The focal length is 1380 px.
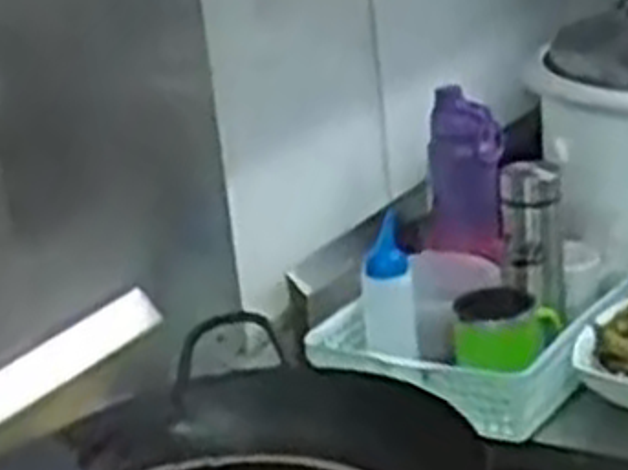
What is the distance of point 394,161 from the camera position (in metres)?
1.691

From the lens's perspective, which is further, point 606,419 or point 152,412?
point 606,419

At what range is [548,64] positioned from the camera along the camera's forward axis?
1.639 m

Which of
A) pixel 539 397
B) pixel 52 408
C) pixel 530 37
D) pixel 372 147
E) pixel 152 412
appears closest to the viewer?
pixel 152 412

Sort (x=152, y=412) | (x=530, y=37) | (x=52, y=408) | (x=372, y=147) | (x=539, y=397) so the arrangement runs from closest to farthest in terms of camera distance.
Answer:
(x=152, y=412) < (x=52, y=408) < (x=539, y=397) < (x=372, y=147) < (x=530, y=37)

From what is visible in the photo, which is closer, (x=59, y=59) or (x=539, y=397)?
(x=59, y=59)

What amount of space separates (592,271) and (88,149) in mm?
605

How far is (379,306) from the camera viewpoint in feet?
4.674

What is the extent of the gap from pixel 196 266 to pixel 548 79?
1.707 feet

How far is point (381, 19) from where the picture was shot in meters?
1.662

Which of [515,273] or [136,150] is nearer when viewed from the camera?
[136,150]

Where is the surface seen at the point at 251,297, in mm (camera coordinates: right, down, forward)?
(-81, 81, 1797)

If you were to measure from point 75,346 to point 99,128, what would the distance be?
0.645ft

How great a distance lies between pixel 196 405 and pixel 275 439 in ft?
0.243

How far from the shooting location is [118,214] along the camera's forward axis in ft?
4.139

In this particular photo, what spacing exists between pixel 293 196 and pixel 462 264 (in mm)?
262

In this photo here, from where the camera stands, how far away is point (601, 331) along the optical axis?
4.773 feet

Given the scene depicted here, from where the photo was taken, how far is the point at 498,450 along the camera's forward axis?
138.1 centimetres

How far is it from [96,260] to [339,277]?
1.364 ft

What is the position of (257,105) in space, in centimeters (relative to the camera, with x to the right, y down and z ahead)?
(-6.8, -15.5, 167.4)

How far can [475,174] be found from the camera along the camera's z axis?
152.8 centimetres

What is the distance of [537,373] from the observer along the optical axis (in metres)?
1.368

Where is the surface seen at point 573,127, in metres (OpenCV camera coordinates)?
(0.300, -0.123, 1.611)
